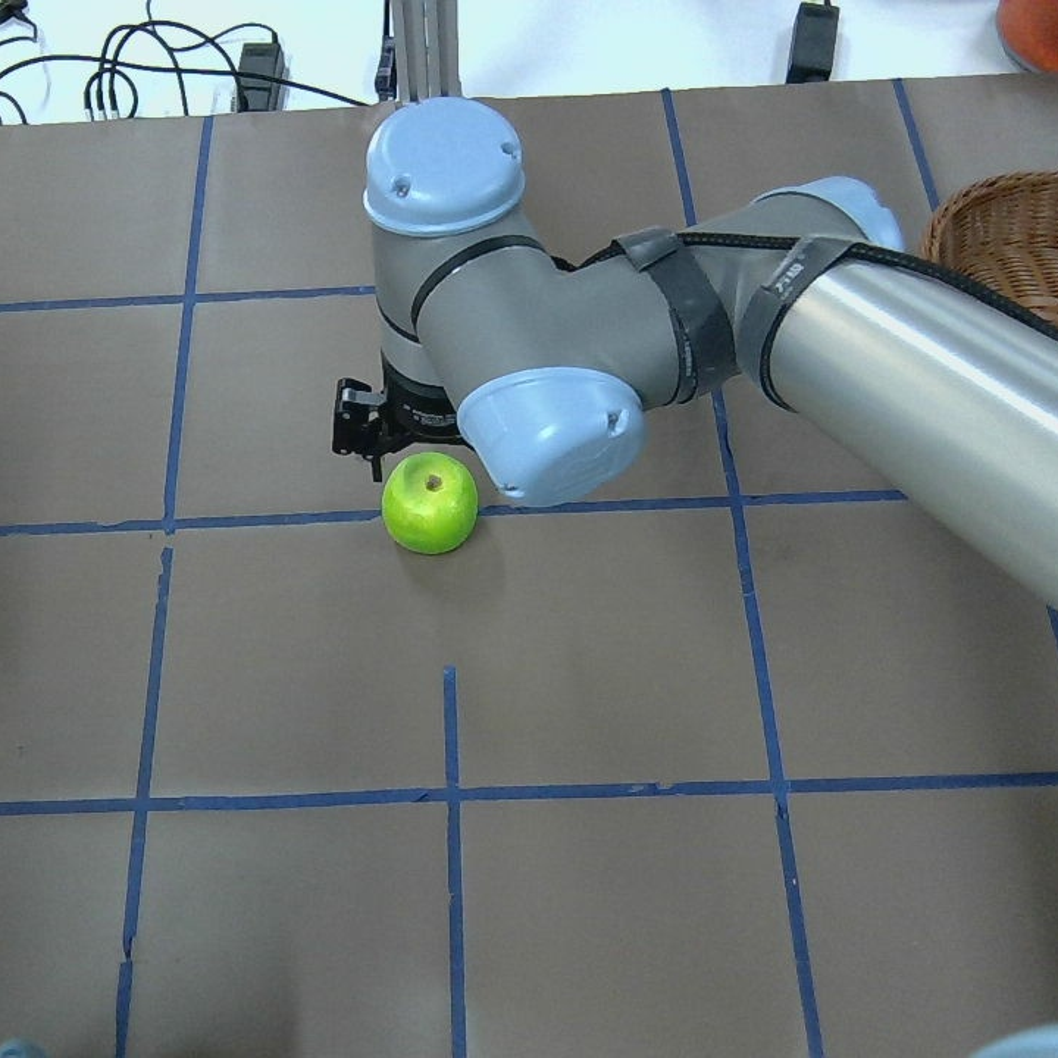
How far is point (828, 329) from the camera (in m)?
0.420
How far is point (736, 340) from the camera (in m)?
0.468
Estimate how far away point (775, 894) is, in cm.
74.5
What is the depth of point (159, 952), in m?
0.746
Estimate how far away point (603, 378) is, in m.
0.447
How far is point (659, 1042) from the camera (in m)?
0.707
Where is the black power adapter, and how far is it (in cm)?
(266, 59), 119.7 cm
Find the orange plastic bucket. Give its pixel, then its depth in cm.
(1041, 36), 111.8 cm
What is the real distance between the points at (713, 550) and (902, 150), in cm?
48.4
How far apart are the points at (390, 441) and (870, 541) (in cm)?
43.0
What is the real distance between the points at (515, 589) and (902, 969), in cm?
39.0
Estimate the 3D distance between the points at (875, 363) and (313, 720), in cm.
53.8
